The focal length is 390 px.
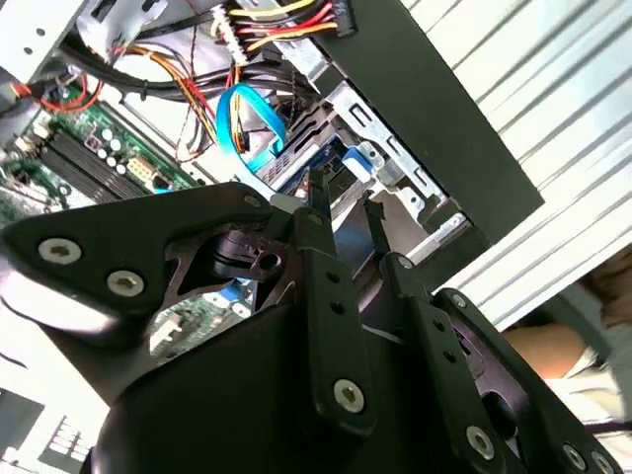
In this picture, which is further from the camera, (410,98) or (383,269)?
(410,98)

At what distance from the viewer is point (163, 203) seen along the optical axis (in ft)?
0.30

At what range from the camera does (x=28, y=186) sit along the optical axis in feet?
1.11

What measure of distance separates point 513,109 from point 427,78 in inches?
9.31

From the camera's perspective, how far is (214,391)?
0.205 feet

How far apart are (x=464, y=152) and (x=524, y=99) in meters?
0.22

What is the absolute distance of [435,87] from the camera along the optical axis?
178mm

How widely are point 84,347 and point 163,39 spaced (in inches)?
12.22

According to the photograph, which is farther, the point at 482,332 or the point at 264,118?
the point at 264,118

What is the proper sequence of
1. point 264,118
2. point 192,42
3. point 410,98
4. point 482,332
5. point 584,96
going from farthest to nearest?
point 584,96 → point 192,42 → point 264,118 → point 410,98 → point 482,332

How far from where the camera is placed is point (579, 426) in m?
0.09

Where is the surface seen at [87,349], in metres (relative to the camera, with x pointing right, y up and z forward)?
(-0.039, -0.019, 0.066)

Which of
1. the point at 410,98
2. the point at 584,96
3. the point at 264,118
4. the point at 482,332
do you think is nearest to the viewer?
the point at 482,332

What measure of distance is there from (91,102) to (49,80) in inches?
1.22

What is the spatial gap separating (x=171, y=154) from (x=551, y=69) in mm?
350

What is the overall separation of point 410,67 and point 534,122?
10.29 inches

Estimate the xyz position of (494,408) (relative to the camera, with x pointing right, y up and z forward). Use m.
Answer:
(0.047, -0.045, 0.100)

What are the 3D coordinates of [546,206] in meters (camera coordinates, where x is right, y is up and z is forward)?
(0.246, 0.030, 0.411)

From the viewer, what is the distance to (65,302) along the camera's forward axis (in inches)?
2.44

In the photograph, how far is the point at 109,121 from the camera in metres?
0.33

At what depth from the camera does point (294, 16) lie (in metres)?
0.16

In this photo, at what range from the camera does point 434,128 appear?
186mm

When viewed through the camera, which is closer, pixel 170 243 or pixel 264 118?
pixel 170 243
